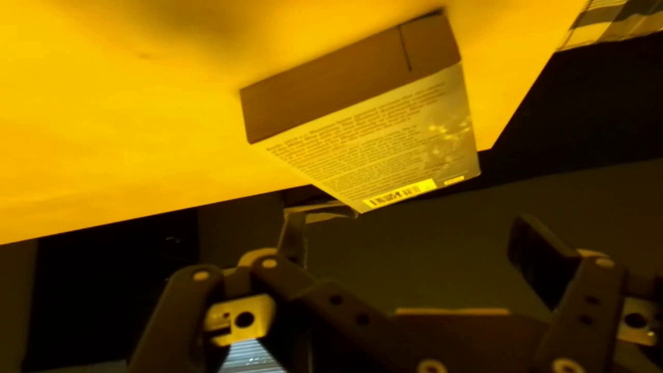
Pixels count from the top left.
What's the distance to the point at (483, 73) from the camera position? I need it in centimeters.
It's about 23.1 cm away.
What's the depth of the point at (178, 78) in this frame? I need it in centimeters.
18.9 cm from the camera.
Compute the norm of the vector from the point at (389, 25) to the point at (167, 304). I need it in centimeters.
My estimate is 14.8 cm.
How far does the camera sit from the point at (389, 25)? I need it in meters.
About 0.176 m.
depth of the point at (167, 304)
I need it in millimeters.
Roughly 97 mm.
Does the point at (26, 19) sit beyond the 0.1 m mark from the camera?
Yes.
